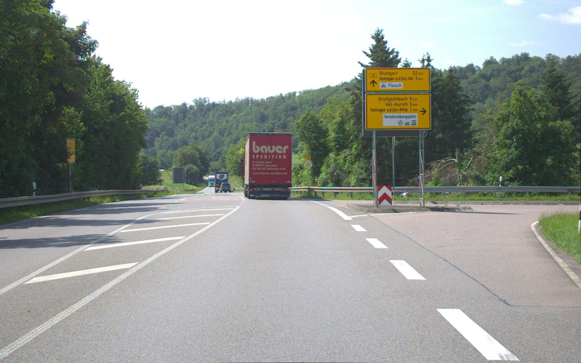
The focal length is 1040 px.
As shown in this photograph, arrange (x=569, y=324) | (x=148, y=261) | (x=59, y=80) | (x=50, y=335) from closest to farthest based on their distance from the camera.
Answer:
(x=50, y=335) → (x=569, y=324) → (x=148, y=261) → (x=59, y=80)

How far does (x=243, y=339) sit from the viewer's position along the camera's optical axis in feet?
30.0

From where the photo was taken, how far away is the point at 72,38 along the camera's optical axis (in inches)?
1855

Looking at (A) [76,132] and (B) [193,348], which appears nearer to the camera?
(B) [193,348]

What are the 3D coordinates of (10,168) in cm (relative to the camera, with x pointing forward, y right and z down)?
(4295, -1154, -40)

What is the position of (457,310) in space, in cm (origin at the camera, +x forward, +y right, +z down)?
(1108, 180, 141)

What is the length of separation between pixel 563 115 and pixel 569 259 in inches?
2367

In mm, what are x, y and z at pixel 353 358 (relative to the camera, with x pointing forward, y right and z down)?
(8244, 520, 1431)

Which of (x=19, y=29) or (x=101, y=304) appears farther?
(x=19, y=29)

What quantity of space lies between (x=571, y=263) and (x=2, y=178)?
93.2 ft

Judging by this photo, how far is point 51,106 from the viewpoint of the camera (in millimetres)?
45450

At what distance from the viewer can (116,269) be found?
602 inches

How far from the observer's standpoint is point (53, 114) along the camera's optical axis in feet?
174

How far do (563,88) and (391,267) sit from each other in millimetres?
64466

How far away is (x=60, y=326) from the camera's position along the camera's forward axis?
32.2 ft

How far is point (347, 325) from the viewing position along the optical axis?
1000 cm

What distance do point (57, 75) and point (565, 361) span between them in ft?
130

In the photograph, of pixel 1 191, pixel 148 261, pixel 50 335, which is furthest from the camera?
pixel 1 191

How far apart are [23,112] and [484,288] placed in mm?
33516

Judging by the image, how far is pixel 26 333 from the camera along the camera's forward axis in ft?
30.6

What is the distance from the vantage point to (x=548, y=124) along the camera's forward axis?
6413 centimetres

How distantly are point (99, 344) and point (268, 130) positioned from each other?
170 feet
